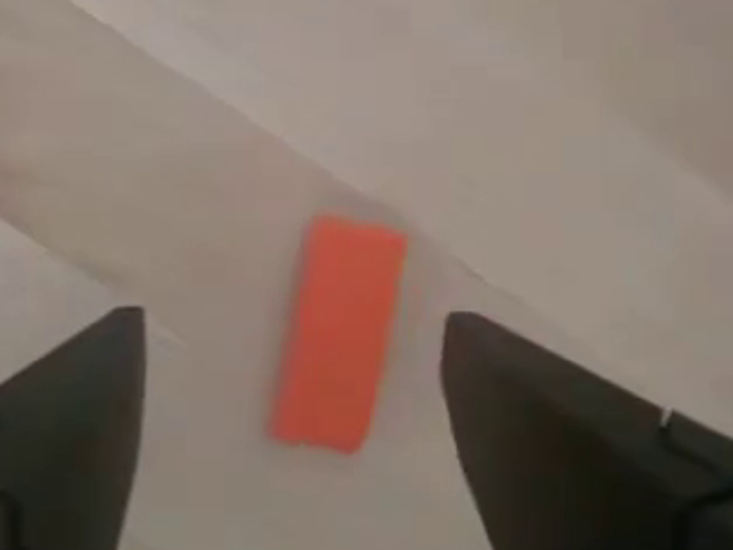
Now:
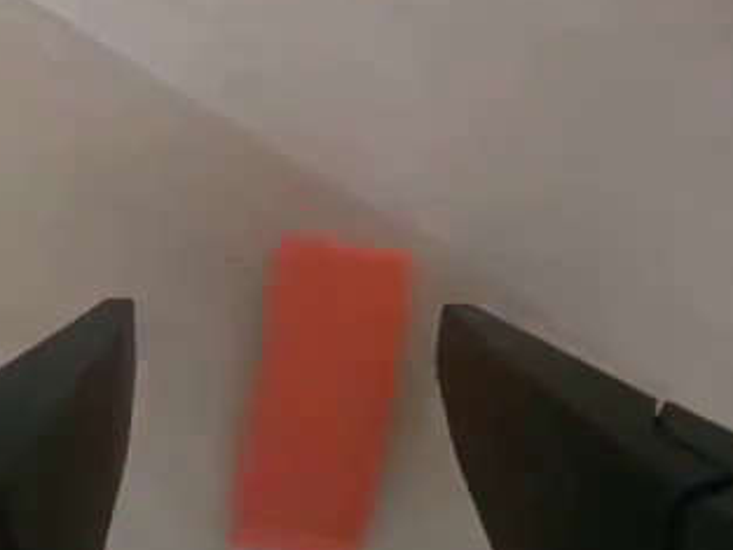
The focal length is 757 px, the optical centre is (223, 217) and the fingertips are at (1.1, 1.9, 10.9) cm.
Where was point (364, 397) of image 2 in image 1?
[370, 334]
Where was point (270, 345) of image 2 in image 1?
[305, 294]
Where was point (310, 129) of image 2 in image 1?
[335, 145]
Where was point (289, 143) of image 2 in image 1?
[320, 154]
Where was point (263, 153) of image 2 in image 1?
[301, 160]
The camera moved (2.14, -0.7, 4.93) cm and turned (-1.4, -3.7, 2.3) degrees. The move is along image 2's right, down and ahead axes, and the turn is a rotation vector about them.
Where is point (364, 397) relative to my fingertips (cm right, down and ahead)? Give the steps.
In image 1: (370, 334)
Lens distortion: small
Corrected for the turn = (370, 334) rotated by (1.4, 3.7, -2.3) degrees = (425, 310)
Shift in y = 310 - 397 = -87 px
Pixels from centre = 310 - 217 = 93 px
Depth = (focal length · move down - pixels from centre · move ahead) / shift = (757 · (-0.7) - 93 · 4.93) / (-87) = (-529.9 - 458.49) / (-87) = -988.39 / (-87) = 11.4 cm
Right of the camera = (x - centre x) · depth / focal length = (364 - 223) · 11.4 / 757 = 2.1 cm
Down from the camera = (y - centre y) · depth / focal length = (397 - 217) · 11.4 / 757 = 2.7 cm
Offset = (right, down, depth) - fingertips = (2.1, 2.7, 11.4) - (1.1, 1.9, 10.9) = (1.0, 0.8, 0.5) cm
Between the fingers? yes
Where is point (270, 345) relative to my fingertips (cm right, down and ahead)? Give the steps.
In image 1: (305, 294)
Lens distortion: small
Corrected for the turn = (305, 294) rotated by (1.4, 3.7, -2.3) degrees = (357, 272)
Shift in x = 357 - 270 = 87 px
Pixels from centre = 357 - 223 = 134 px
Depth = (focal length · move right - pixels from centre · move ahead) / shift = (757 · 2.14 - 134 · 4.93) / 87 = (1619.98 - 660.62) / 87 = 959.36 / 87 = 11.0 cm
Right of the camera = (x - centre x) · depth / focal length = (270 - 223) · 11.0 / 757 = 0.7 cm
Down from the camera = (y - centre y) · depth / focal length = (345 - 217) · 11.0 / 757 = 1.9 cm
Offset = (right, down, depth) - fingertips = (0.7, 1.9, 11.0) - (1.1, 1.9, 10.9) = (-0.4, 0.0, 0.1) cm
Between the fingers? yes
